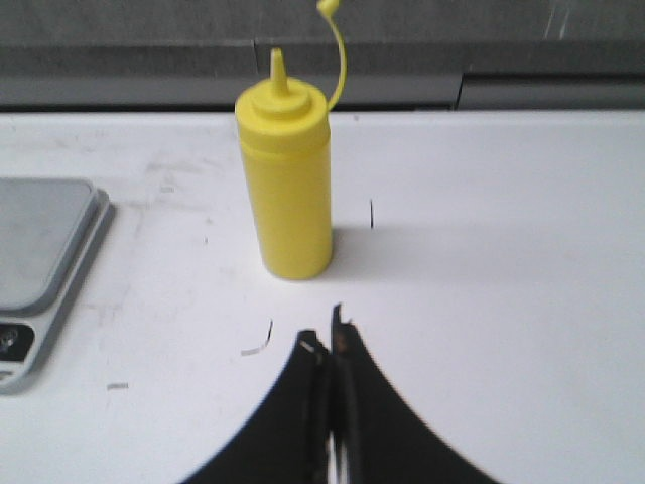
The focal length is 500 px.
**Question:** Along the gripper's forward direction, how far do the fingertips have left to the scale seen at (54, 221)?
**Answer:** About 30.3 centimeters.

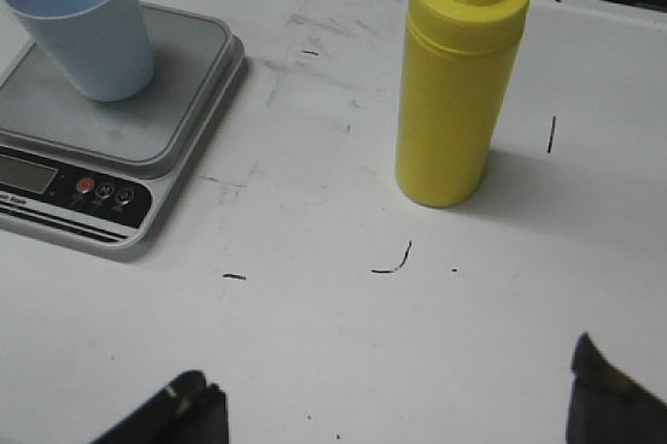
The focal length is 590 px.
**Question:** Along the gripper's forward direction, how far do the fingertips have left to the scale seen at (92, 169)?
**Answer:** About 29.9 centimeters.

